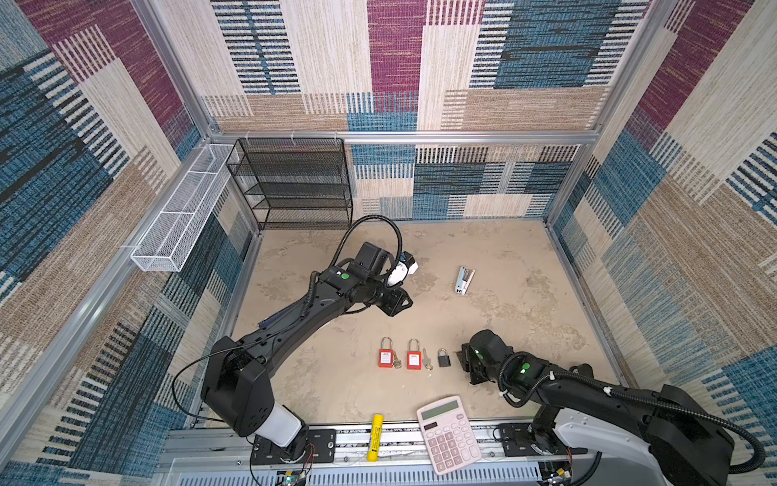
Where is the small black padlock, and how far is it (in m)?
(444, 360), 0.882 m
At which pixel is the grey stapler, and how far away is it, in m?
(465, 275), 1.050 m
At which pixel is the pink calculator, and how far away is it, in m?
(449, 431), 0.747 m
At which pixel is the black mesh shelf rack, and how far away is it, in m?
(291, 184), 1.132 m
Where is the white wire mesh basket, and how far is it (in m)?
(169, 242), 0.718 m
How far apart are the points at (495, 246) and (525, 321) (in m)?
0.32
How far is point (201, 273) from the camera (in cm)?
90.9
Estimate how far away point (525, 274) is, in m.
1.07
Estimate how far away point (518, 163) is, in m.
1.10
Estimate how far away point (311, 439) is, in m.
0.75
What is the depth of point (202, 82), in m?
0.85
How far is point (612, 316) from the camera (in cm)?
93.9
